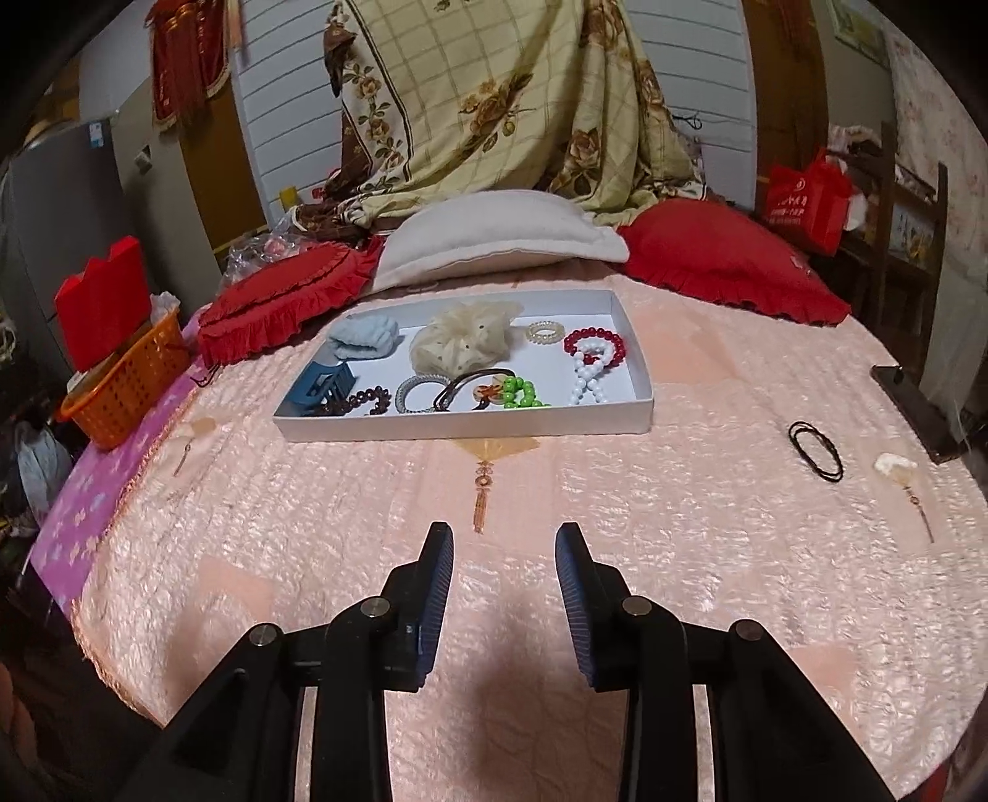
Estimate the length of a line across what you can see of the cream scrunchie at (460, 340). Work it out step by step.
Physical size ≈ 10.6 cm
Opposite edges: (410, 357), (512, 320)
Size in pixels = √((512 - 410)² + (357 - 320)²) = 109 px
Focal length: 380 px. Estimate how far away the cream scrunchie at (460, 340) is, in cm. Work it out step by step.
Distance = focal length × physical size / size in pixels = 380 × 10.6 / 109 = 37.0 cm
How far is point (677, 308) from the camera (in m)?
0.404
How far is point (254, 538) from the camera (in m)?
0.256
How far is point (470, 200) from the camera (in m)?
0.539
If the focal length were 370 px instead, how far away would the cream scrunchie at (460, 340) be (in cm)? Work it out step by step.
Distance = focal length × physical size / size in pixels = 370 × 10.6 / 109 = 36.0 cm
